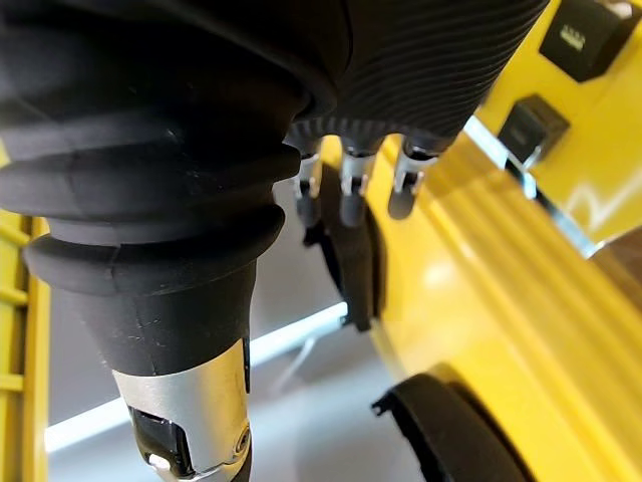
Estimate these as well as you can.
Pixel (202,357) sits 7.2 cm from the camera.
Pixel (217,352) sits 7.4 cm from the camera.
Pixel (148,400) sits 7.4 cm from the camera.
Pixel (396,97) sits 7.5 cm from the camera.
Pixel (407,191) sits 15.6 cm from the camera.
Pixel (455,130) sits 9.2 cm from the camera.
